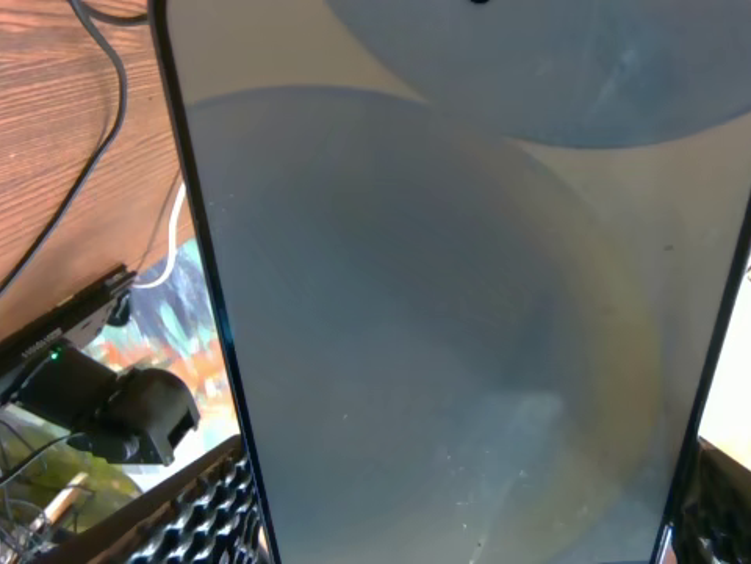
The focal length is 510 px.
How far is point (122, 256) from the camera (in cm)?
58.0
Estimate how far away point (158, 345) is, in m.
1.204
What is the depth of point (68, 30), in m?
0.288
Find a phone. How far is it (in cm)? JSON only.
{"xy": [479, 314], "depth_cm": 7.9}
